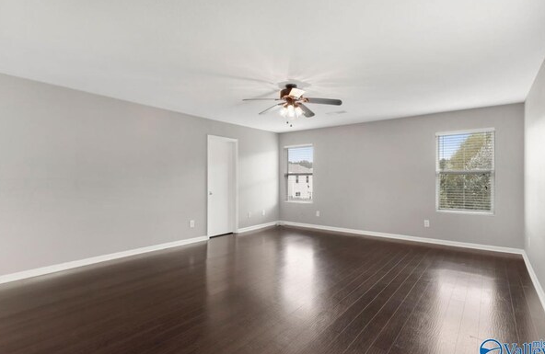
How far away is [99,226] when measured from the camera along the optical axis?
4.16 meters

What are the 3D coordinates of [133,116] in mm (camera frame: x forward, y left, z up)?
(4580, 2292, 998)

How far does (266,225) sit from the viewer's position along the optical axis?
7.15 meters

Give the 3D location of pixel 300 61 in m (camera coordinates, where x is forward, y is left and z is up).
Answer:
(2.95, -0.30, 1.23)

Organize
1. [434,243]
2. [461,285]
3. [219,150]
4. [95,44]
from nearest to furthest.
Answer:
[95,44], [461,285], [434,243], [219,150]

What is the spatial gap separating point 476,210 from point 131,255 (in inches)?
236

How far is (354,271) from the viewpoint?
12.3ft

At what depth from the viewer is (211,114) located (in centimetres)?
539

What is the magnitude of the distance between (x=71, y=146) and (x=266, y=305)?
136 inches

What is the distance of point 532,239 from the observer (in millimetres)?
3522

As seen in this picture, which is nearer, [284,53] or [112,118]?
[284,53]

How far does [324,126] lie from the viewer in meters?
6.63

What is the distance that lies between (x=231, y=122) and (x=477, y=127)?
4695 millimetres

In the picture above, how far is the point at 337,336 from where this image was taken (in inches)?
86.9

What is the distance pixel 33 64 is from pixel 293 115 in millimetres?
3040

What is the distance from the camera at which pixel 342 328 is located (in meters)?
2.32

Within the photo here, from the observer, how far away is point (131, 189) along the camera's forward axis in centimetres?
453

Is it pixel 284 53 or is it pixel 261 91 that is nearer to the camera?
pixel 284 53

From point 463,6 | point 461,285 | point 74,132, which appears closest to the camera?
point 463,6

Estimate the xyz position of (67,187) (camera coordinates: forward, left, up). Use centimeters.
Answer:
(386, 284, -14)

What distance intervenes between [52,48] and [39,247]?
2.51m

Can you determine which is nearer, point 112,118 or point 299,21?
point 299,21

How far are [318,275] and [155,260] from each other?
2489 mm
